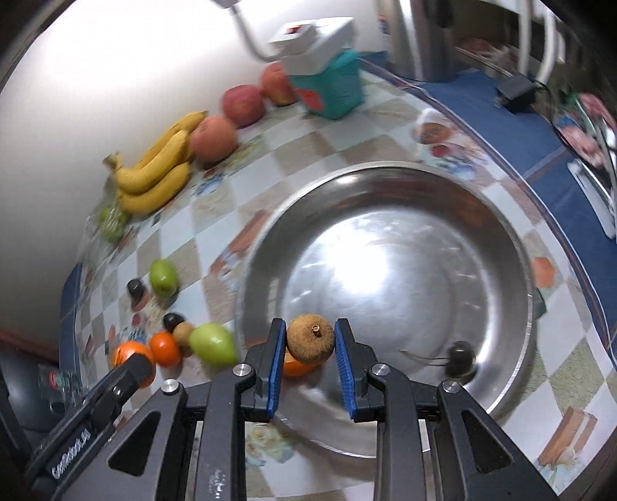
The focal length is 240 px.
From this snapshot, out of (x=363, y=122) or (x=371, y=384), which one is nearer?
(x=371, y=384)

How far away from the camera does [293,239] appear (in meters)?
0.210

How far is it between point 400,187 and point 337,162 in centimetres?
8.5

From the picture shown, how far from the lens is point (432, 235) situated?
0.597 ft

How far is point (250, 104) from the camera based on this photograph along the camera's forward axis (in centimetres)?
29.8

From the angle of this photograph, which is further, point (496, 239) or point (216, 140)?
point (216, 140)

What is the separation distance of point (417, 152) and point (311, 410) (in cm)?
26.5

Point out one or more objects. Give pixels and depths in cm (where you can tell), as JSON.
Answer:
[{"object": "small brown rough-skinned fruit", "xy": [311, 339], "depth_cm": 11.0}, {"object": "stem", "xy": [429, 358], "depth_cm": 15.1}, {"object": "wide shiny steel bowl", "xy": [513, 247]}]

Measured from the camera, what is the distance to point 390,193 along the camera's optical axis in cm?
19.5

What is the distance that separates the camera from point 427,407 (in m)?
0.065

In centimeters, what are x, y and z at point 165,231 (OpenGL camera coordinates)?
(-21.0, 5.0, -30.2)

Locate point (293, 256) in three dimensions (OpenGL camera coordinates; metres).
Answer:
(-0.013, 0.008, -0.212)

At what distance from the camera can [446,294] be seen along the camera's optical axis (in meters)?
0.163

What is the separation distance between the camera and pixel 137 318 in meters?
0.269

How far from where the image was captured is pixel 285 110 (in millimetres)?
320

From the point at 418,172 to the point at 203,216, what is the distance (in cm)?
25.4

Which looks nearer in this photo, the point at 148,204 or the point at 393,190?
the point at 393,190
